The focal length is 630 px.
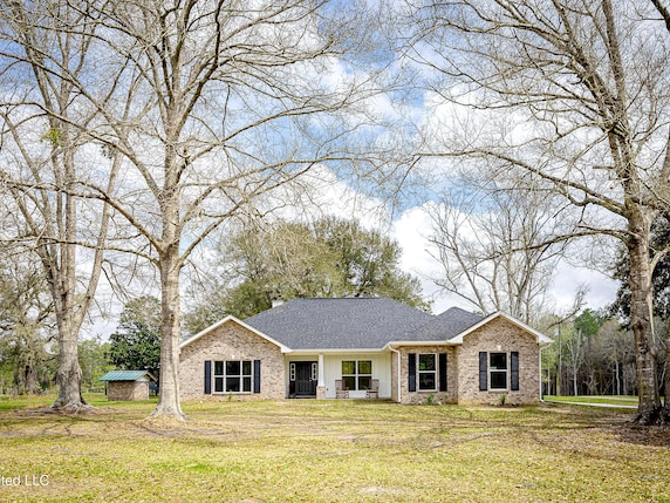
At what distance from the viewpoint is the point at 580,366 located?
58.9 meters

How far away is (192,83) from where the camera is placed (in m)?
15.6

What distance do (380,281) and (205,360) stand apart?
19123 mm

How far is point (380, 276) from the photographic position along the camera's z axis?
146ft

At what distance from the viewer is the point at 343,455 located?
33.5ft

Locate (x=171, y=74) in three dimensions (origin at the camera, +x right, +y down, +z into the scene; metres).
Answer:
(-4.13, -4.47, 15.87)

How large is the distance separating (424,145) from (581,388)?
2157 inches

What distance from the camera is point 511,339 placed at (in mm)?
23527

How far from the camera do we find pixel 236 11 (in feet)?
44.7

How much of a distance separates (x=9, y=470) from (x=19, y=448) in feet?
8.52

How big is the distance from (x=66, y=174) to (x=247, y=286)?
89.4ft

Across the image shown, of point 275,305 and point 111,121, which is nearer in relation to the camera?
point 111,121

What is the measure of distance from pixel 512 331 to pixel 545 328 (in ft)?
68.4

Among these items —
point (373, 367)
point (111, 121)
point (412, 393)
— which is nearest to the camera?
point (111, 121)

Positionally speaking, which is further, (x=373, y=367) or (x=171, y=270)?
(x=373, y=367)

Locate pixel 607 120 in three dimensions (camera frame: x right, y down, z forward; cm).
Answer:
(517, -249, 1213)

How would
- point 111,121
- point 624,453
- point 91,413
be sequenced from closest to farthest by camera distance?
point 624,453, point 111,121, point 91,413

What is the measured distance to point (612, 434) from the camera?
1360cm

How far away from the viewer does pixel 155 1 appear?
42.8 feet

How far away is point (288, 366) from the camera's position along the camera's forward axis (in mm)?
29162

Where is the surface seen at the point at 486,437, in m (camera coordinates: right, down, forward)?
(3.04, 3.74, 12.77)

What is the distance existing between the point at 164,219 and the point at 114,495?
304 inches

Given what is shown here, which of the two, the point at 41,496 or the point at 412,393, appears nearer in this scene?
the point at 41,496
